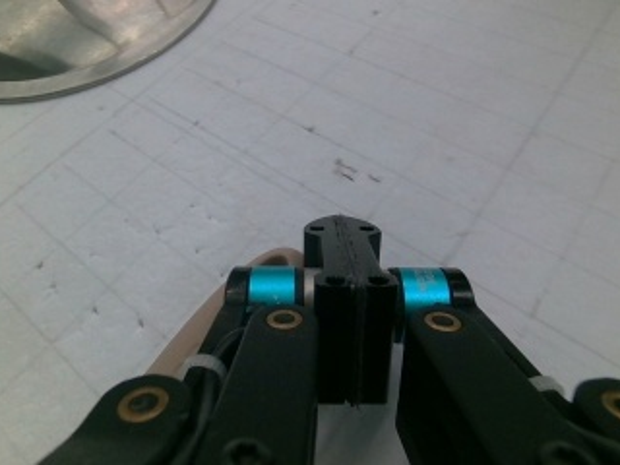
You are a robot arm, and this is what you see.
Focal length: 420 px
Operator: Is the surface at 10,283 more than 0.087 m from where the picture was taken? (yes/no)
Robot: yes
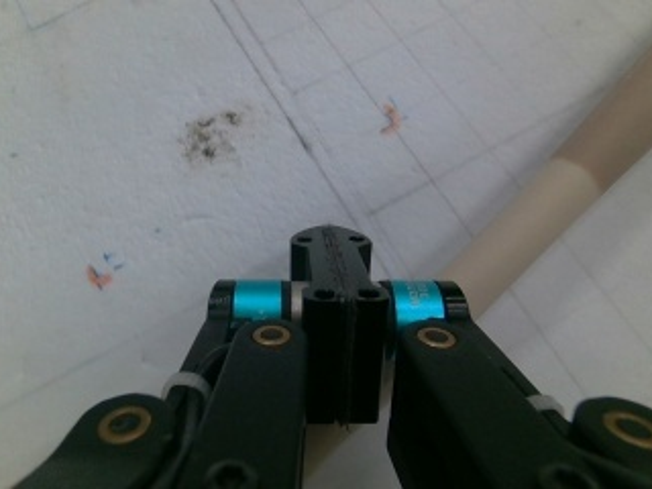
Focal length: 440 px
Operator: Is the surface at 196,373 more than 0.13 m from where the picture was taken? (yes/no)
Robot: no
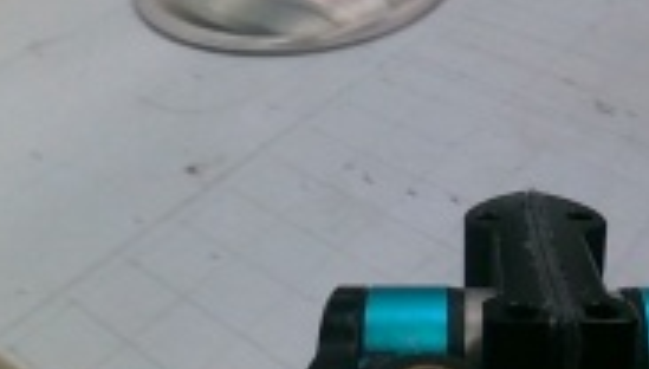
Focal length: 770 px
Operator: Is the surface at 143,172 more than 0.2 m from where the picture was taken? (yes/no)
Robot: yes
